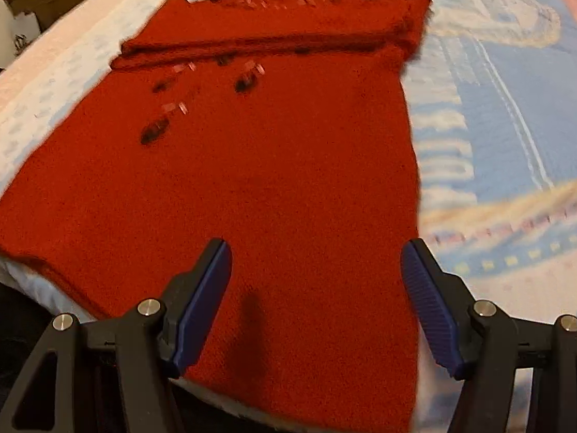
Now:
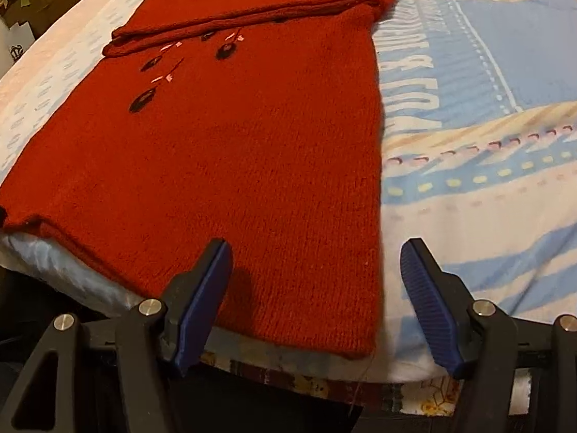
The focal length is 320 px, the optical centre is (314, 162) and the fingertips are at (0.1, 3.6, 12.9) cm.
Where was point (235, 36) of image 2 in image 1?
[255, 66]
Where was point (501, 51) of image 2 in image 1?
[529, 107]
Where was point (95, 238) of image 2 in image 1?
[103, 290]
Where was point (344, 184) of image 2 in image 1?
[376, 261]
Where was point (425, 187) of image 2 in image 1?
[461, 268]
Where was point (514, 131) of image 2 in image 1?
[545, 210]
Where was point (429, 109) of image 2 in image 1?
[465, 180]
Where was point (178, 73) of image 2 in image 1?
[193, 101]
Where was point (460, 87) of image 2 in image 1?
[493, 152]
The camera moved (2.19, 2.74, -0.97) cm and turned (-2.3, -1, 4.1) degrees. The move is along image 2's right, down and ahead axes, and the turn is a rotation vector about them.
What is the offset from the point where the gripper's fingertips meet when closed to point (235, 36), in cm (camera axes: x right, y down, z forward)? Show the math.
Match in image 1: (255, 66)
Lens distortion: too large to triangulate
Depth by eye ≈ 30.2 cm
Right of the camera ≈ -8.0 cm
Down from the camera ≈ -12.8 cm
Offset = (right, down, depth) - fingertips = (-8.0, -12.8, 30.2) - (0.1, 3.6, 12.9) = (-8.1, -16.4, 17.3) cm
Would closing now pinch that exact spot? no
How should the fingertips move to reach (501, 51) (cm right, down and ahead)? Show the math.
Match in image 1: (529, 107)
Lens distortion: too large to triangulate
Depth by eye ≈ 22.3 cm
Right of the camera ≈ 15.8 cm
Down from the camera ≈ -9.3 cm
Offset = (right, down, depth) - fingertips = (15.8, -9.3, 22.3) - (0.1, 3.6, 12.9) = (15.7, -12.9, 9.4) cm
Would closing now pinch that exact spot? no
